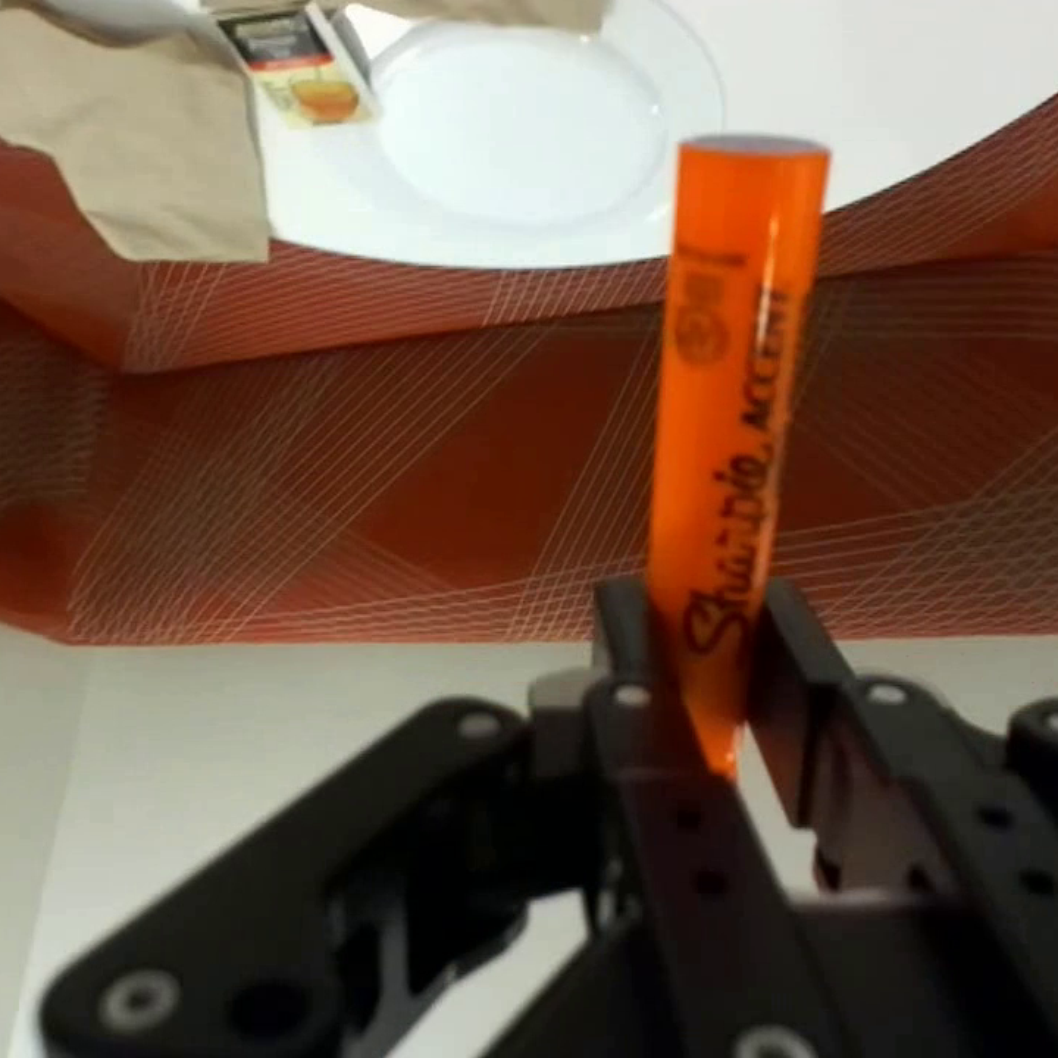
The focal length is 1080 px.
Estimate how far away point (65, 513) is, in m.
1.478
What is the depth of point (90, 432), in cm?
150.7
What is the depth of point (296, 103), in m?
0.492
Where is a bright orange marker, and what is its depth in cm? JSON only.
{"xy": [747, 222], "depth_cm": 13.1}
